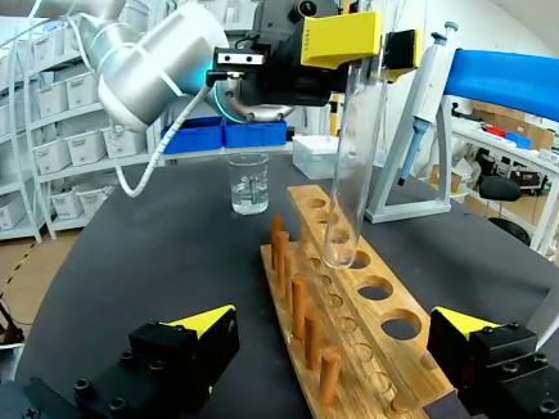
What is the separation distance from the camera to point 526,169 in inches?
87.37

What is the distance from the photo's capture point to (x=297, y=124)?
2289mm

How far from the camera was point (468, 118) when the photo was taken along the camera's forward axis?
1.75m

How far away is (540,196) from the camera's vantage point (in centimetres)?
240.1

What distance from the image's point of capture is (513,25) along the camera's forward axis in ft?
6.81

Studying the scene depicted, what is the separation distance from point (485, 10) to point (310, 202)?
3936 mm

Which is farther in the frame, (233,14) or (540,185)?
(540,185)

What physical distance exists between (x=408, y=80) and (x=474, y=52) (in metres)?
2.60

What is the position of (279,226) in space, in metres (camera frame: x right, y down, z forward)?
(0.000, 0.016, 0.247)

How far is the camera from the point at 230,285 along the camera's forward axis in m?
0.28

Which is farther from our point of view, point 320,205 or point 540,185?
point 540,185

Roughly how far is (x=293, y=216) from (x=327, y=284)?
0.576 ft

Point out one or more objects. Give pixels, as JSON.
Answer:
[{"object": "small glass beaker", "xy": [249, 185]}]

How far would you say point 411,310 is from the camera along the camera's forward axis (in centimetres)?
12.4

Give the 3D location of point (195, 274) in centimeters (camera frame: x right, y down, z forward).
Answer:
(-9.7, 7.2, 29.4)

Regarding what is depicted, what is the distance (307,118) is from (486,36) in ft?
8.89

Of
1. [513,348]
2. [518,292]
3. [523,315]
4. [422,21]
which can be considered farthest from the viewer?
[422,21]

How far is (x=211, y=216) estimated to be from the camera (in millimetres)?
421
